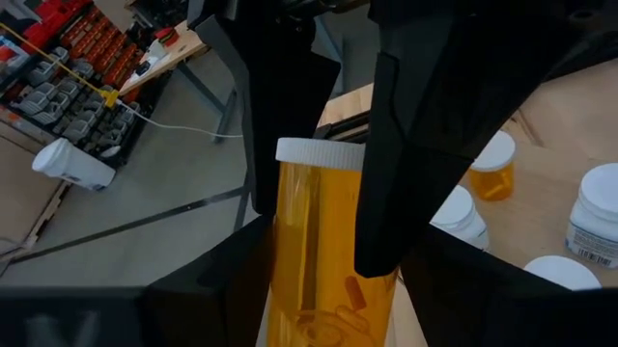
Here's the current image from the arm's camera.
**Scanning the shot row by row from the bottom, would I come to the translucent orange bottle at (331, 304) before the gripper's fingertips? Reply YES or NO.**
YES.

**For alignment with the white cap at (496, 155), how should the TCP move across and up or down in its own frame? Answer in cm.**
It's 15.6 centimeters to the right and 2.2 centimeters down.

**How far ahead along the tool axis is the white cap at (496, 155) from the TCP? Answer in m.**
0.172 meters from the fingertips.

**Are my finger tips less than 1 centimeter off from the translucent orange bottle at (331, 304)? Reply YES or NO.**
NO

